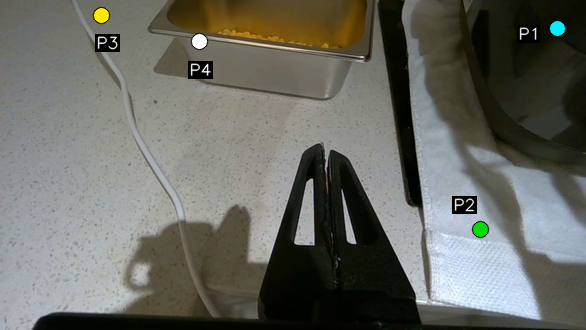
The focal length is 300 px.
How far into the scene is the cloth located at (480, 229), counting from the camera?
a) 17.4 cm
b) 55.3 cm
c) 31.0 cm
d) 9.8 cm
c) 31.0 cm
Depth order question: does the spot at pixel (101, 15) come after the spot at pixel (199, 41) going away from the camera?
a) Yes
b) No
a) Yes
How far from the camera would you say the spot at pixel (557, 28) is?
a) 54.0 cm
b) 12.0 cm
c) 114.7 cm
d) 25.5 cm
d) 25.5 cm
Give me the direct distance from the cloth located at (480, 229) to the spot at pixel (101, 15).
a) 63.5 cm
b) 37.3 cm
a) 63.5 cm
